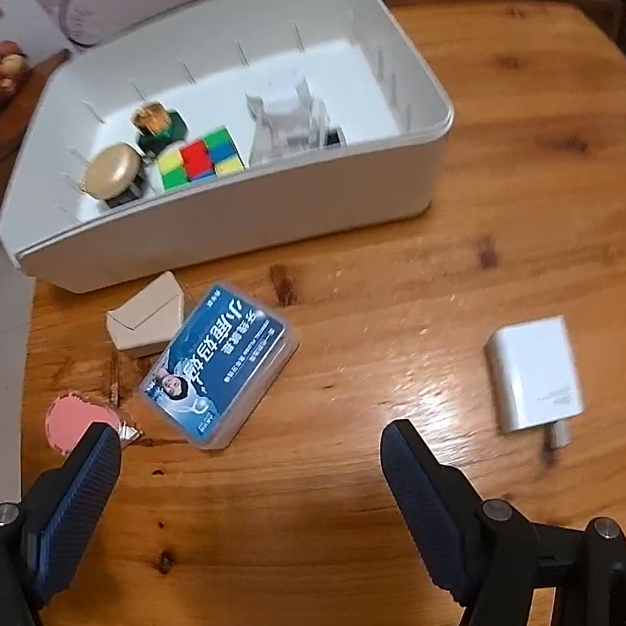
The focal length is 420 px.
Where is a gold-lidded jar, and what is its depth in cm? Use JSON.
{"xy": [110, 171], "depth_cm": 30.1}
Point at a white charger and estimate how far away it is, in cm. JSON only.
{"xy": [536, 372], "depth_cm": 17.3}
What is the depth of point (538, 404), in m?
0.17
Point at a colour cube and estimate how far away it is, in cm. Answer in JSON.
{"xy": [198, 156], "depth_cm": 25.3}
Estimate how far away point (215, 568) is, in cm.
21.2
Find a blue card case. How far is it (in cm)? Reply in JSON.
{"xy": [218, 370], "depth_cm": 22.0}
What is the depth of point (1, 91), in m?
0.88
